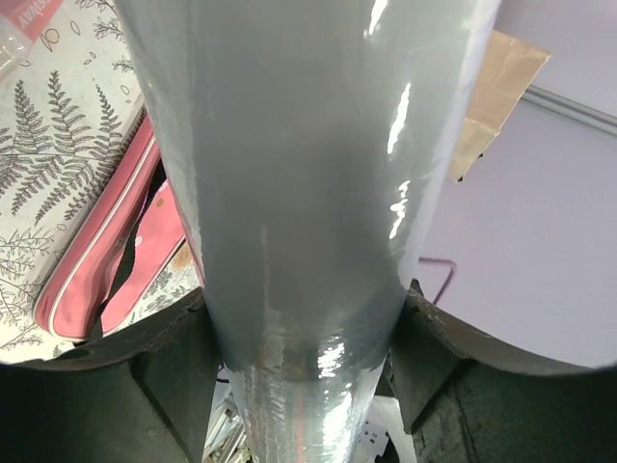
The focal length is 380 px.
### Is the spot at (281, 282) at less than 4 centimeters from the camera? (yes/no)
no

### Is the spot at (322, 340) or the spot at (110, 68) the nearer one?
spot at (322, 340)

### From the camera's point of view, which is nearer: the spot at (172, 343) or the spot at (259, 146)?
spot at (259, 146)

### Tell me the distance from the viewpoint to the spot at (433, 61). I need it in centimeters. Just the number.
6.0

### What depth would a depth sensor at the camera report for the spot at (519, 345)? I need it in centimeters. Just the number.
83.3

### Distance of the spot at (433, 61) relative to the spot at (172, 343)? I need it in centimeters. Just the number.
7.9

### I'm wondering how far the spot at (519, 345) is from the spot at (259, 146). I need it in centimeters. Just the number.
94.2

